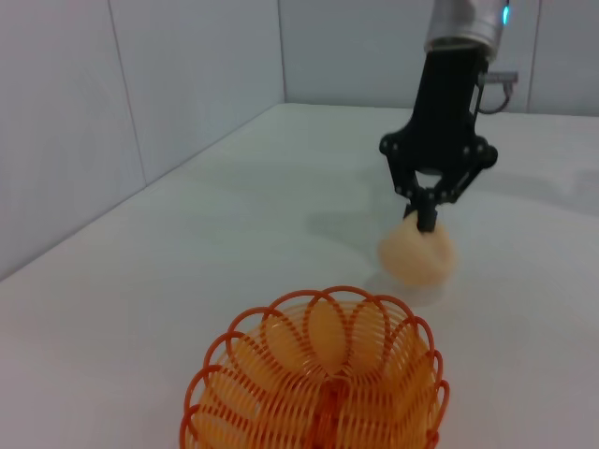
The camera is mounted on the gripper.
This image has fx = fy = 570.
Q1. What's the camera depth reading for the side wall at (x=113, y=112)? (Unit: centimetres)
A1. Approx. 60.2 centimeters

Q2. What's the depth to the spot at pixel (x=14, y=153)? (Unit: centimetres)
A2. Approx. 50.0 centimeters

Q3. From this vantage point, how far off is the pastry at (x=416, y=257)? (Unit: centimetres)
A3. Approx. 42.8 centimeters

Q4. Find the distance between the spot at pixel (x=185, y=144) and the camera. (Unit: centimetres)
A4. Approx. 72.9 centimeters

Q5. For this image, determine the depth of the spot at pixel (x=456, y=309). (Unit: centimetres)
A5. Approx. 43.5 centimeters

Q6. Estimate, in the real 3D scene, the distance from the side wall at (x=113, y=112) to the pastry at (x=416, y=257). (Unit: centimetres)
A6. Approx. 36.0 centimeters

